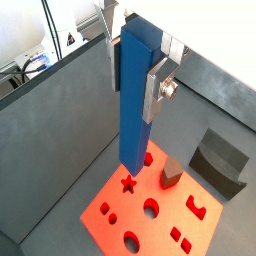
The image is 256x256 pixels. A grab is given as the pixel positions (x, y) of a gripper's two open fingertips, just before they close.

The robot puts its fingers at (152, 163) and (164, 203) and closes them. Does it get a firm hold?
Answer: No

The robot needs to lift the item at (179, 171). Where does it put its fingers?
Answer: [[158, 166], [183, 184]]

